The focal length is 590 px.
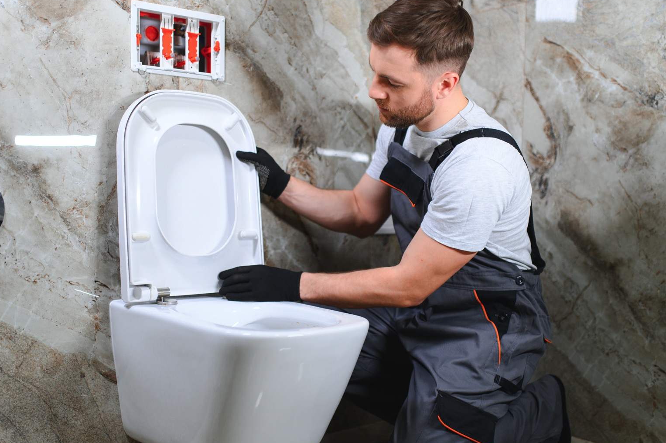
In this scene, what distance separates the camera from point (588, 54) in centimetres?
164

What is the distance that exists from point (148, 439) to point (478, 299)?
2.43 ft

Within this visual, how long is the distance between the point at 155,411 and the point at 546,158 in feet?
4.22

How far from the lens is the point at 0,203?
3.68 ft

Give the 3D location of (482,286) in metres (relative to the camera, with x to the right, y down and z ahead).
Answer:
(0.32, 0.14, 1.28)

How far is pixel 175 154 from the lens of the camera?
4.11 feet

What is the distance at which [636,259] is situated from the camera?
5.08ft

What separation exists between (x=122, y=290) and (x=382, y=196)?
692mm

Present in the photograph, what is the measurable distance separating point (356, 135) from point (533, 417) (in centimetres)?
86

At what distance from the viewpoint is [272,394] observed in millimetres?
947

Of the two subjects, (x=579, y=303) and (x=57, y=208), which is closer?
(x=57, y=208)

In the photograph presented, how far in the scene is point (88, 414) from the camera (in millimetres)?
1230

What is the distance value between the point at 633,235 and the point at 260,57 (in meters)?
1.06

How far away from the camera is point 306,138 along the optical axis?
5.12ft

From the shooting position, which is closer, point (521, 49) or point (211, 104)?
point (211, 104)

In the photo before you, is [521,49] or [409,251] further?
[521,49]

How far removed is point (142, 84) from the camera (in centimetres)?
129

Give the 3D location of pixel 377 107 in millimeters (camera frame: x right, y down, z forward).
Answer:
(114, -291, 1513)

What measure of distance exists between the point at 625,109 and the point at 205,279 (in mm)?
1161

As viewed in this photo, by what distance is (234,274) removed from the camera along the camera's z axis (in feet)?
4.03

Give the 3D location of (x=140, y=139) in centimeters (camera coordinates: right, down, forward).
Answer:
(-38, -16, 118)
